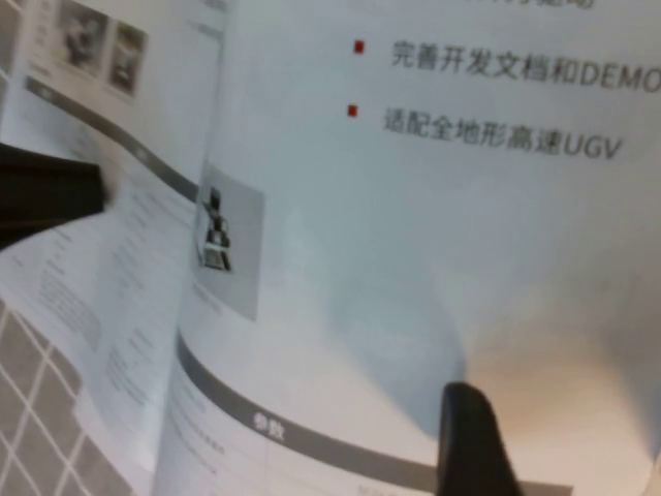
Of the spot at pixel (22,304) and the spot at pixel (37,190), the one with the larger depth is the spot at pixel (22,304).
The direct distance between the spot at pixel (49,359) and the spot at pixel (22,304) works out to four centimetres.
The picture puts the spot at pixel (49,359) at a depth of thirty-seven centimetres.
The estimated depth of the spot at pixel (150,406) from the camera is twenty-nine centimetres.
